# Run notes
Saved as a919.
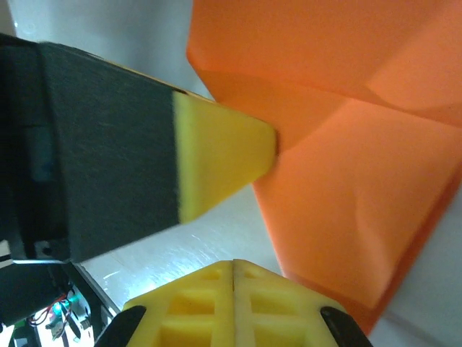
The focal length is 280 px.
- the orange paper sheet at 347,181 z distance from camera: 3.3 inches
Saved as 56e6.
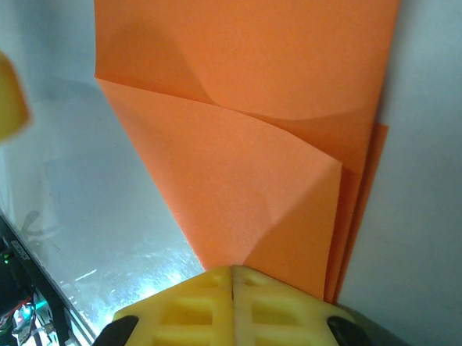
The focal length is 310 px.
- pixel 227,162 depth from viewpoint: 3.3 inches
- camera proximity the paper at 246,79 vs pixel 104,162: the paper at 246,79
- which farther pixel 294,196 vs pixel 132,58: pixel 132,58
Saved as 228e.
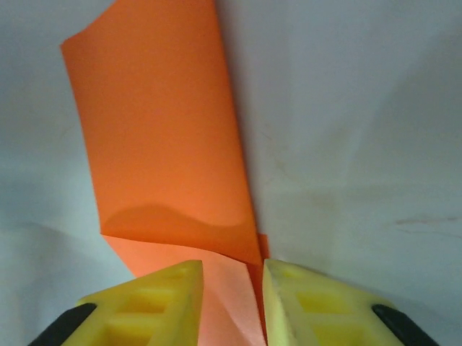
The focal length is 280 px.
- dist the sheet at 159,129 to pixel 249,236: 2.3 inches
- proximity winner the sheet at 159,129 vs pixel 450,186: pixel 450,186
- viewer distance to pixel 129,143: 5.2 inches
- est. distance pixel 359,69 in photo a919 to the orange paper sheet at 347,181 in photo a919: 1.3 inches
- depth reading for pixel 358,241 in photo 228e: 3.4 inches
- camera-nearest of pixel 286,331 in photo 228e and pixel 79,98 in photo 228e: pixel 286,331 in photo 228e
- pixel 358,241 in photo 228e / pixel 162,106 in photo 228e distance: 3.5 inches
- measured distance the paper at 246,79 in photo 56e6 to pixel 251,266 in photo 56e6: 2.0 inches
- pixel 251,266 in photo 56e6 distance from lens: 3.4 inches
